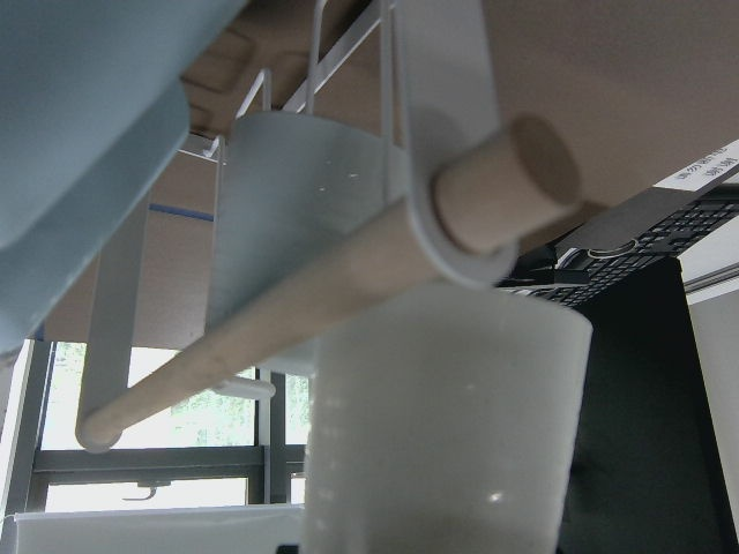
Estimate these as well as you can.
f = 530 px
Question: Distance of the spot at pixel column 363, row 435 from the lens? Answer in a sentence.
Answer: Measured from the camera, the spot at pixel column 363, row 435 is 11.4 cm away.

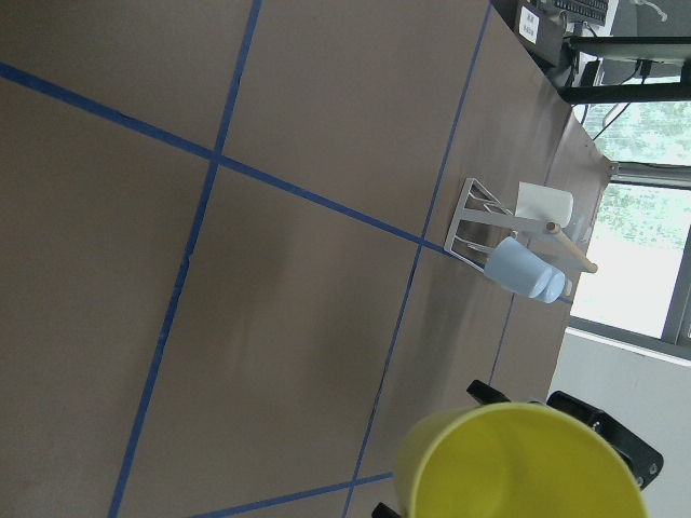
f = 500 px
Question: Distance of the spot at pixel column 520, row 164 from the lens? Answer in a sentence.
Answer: Measured from the camera, the spot at pixel column 520, row 164 is 100.0 cm away.

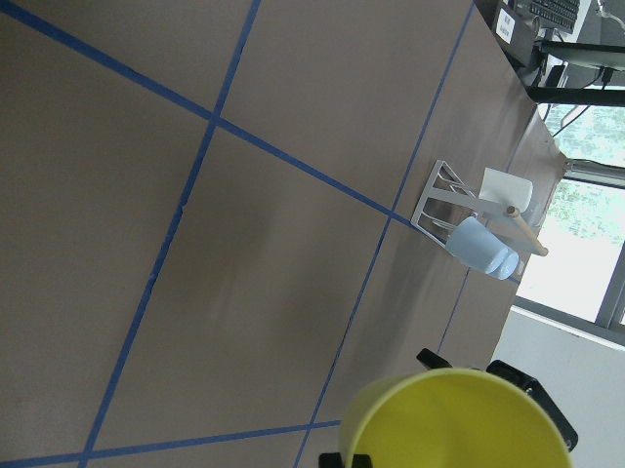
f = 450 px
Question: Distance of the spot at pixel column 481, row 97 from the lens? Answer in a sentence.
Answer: Measured from the camera, the spot at pixel column 481, row 97 is 90.6 cm away.

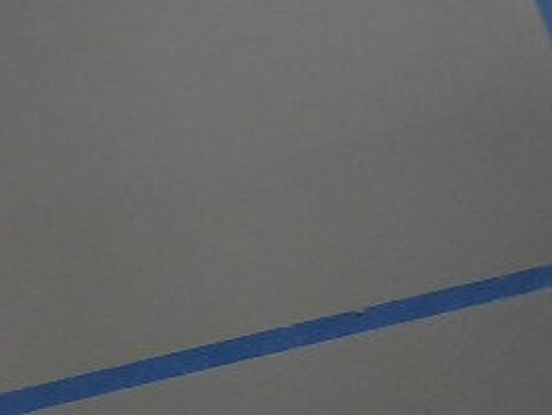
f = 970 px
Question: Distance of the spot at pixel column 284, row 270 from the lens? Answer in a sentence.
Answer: Measured from the camera, the spot at pixel column 284, row 270 is 42.7 cm away.

